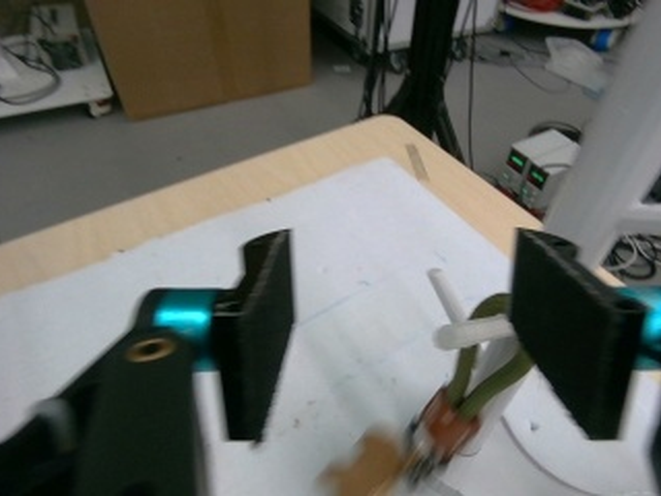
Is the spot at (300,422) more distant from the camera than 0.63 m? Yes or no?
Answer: No.
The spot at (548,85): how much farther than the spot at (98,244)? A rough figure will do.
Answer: 1.57 m.
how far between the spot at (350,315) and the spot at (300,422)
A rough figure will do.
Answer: 0.08 m.
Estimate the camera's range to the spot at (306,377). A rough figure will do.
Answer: 0.29 m.
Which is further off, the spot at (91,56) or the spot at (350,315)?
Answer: The spot at (91,56).
